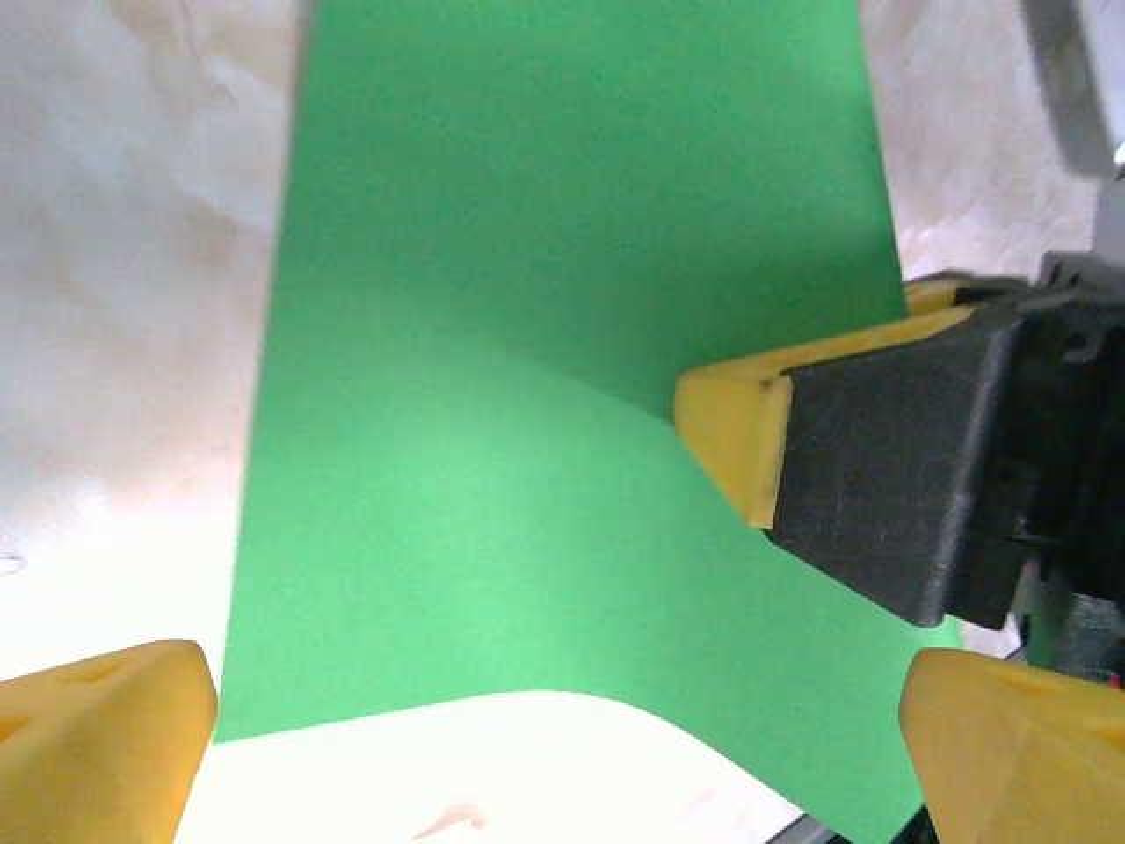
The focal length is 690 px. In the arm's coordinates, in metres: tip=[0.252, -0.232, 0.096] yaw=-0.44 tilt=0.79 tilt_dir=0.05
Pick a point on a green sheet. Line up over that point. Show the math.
Green sheet: at (559, 203)
Where the gripper would land: (306, 544)
Error right in the picture ≈ 0.058 m
Error up in the picture ≈ 0.080 m
Picture right, in the arm's axes = (cos(yaw), sin(yaw)) = (cos(-0.44), sin(-0.44)) = (0.905, -0.426)
Picture up, in the arm's axes = (-sin(yaw), cos(yaw)) = (0.426, 0.905)
Move = error right · picture right + error up · picture up = 0.058 · (0.905, -0.426) + 0.080 · (0.426, 0.905) = (0.087, 0.048) m
Target = tip + move = (0.252, -0.232) + (0.087, 0.048) = (0.339, -0.184) m
Distance to move = √(0.087² + 0.048²) = 0.099 m
Lined up already (within 0.02 m)? 0.099 ≥ 0.02, so no
